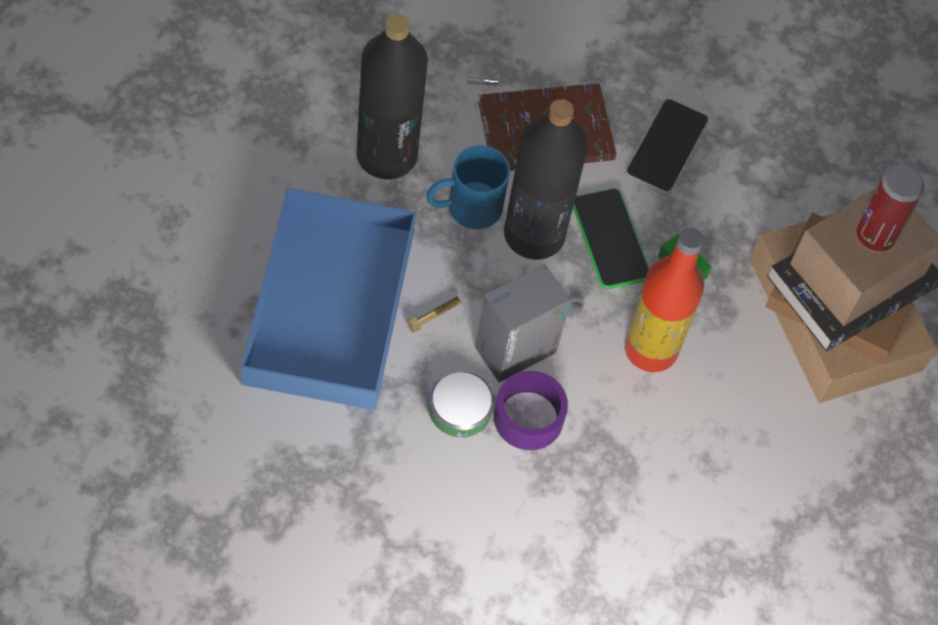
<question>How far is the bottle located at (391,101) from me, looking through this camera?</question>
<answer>~2.59 meters</answer>
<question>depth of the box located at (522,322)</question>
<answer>~2.50 meters</answer>
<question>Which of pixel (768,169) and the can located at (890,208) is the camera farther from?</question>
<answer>pixel (768,169)</answer>
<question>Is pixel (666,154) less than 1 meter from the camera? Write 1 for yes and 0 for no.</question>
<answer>0</answer>
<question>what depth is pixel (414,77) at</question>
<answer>~2.57 meters</answer>
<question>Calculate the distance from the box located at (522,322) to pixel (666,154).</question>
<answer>~0.45 meters</answer>
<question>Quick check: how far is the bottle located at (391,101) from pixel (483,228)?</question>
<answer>~0.25 meters</answer>
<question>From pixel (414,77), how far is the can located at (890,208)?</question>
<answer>~0.64 meters</answer>
